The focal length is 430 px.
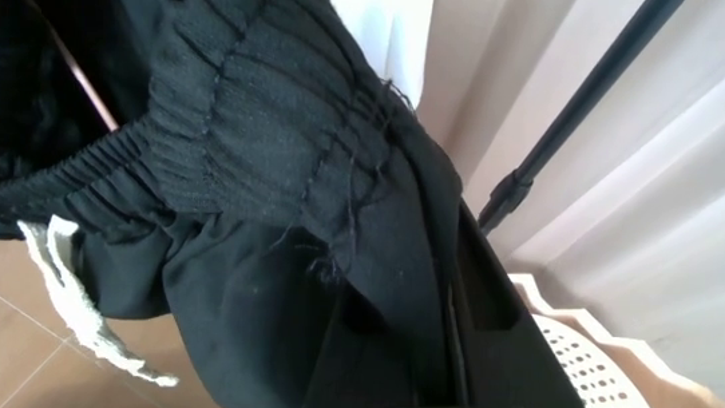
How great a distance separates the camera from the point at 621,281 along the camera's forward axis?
1.00 metres

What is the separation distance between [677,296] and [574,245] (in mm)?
248

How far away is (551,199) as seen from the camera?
3.018 ft

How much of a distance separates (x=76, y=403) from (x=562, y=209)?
115.8 cm

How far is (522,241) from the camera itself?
1.10m

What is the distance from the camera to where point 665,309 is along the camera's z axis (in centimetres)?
98.4

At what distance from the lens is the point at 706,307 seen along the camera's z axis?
910 mm

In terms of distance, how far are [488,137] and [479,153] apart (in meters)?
0.06

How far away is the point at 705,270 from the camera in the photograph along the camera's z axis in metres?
0.84

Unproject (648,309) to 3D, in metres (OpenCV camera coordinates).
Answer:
(0.705, 0.261, 1.020)

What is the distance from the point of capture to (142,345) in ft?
3.44

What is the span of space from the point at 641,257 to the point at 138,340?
1183 millimetres

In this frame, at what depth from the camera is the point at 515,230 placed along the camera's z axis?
3.532ft

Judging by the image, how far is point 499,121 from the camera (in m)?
0.82

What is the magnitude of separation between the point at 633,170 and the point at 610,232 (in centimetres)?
20.0

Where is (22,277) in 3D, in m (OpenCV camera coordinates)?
(-0.837, 0.182, 1.081)

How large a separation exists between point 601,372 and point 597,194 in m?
0.39

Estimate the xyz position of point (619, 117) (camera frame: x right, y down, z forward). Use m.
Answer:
(0.419, -0.142, 0.683)
